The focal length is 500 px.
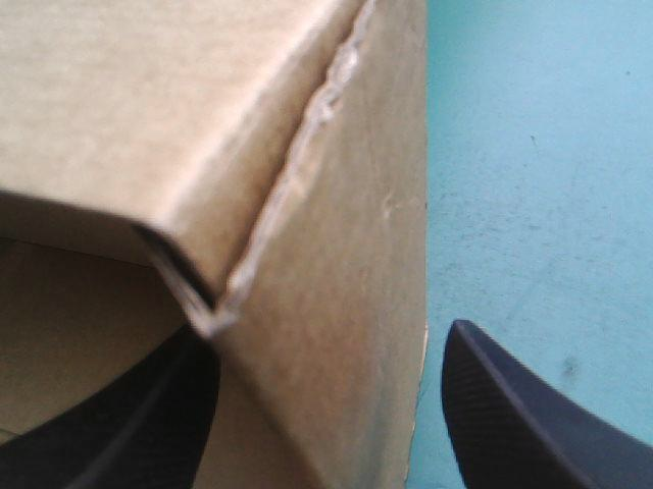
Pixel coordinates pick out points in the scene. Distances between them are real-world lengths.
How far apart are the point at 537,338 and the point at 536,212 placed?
0.247ft

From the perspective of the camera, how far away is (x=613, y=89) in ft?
1.072

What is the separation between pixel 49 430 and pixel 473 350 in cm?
7.4

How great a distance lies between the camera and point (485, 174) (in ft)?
0.973

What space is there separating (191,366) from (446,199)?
0.713ft

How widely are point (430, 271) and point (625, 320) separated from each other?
89 millimetres

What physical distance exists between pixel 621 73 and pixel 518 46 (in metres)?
0.071

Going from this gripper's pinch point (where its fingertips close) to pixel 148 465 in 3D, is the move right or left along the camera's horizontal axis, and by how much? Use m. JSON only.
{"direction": "left", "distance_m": 0.028}

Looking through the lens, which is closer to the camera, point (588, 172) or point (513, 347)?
point (513, 347)

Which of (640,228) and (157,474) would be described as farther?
(640,228)

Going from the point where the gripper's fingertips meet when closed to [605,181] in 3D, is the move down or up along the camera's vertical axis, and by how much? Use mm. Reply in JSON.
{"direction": "up", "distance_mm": 54}

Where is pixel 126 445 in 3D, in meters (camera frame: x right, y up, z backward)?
(-0.027, -0.031, -0.069)

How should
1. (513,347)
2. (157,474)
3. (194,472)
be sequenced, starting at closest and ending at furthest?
1. (157,474)
2. (194,472)
3. (513,347)

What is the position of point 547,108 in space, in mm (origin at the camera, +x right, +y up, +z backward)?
(142, 72, -324)

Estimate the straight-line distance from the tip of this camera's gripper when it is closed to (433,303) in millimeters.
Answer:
137

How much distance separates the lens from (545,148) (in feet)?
0.995

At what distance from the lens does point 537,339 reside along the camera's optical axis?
9.06 inches

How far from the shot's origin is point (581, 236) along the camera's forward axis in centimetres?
26.1

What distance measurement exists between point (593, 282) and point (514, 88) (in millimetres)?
154

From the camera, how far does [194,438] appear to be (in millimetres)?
103

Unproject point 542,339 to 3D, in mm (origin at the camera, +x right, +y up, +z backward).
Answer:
(98, -54, -230)

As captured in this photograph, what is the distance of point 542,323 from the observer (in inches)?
9.24

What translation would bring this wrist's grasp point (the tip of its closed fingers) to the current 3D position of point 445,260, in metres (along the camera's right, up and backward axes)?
(0.061, 0.011, -0.141)

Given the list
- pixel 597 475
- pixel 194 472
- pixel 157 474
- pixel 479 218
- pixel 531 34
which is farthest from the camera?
pixel 531 34

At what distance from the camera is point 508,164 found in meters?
0.299

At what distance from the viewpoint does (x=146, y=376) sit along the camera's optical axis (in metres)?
0.089
